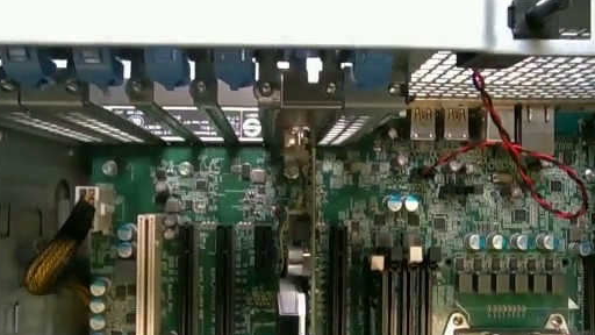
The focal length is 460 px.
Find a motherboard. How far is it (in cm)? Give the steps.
Position in the image: (444, 283)
Opposite edges: (90, 262), (586, 282)
Size in the image = √((586 − 90)² + (282 − 262)²) = 496 px
True size ≈ 27.8 cm
Distance from the camera = focal length × true size / size in the image = 460 × 27.8 / 496 = 25.8 cm
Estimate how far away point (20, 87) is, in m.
0.144
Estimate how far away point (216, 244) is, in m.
0.250
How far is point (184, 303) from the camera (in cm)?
24.8
